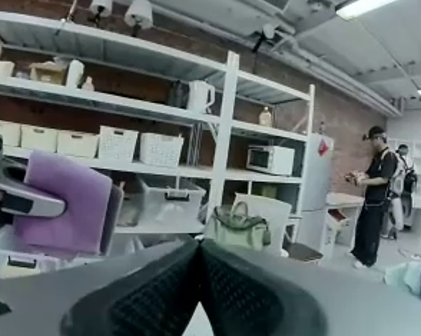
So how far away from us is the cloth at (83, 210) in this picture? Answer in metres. 0.263 m
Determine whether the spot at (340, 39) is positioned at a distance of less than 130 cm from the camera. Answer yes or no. no
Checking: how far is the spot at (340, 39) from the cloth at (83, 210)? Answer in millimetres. 3334 mm
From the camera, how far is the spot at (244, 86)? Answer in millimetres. 1975 mm
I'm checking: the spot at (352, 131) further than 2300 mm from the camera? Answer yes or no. yes
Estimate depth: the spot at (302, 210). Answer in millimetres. 2212 mm
